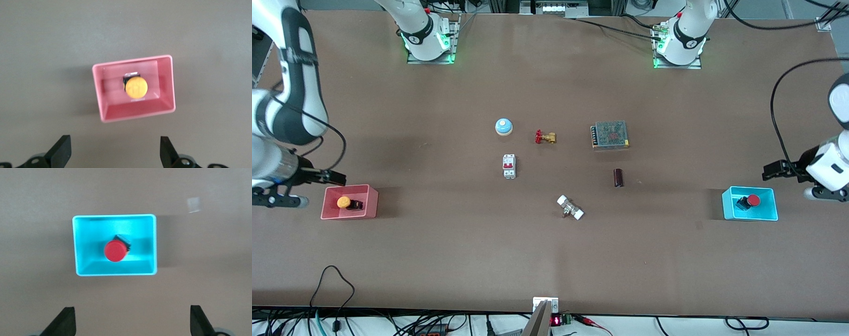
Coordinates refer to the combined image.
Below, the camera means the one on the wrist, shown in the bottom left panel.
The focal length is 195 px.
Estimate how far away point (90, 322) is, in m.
0.434
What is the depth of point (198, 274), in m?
0.419
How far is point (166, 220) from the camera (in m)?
0.404
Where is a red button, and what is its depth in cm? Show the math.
Location: (115, 251)
Edges: (106, 243), (124, 257)
Apparent size = sqrt((124 - 106)^2 + (257 - 243)^2) = 23 px
Physical size: about 3.8 cm
Distance from the camera = focal length * physical size / apparent size = 195 * 3.8 / 23 = 32.2 cm
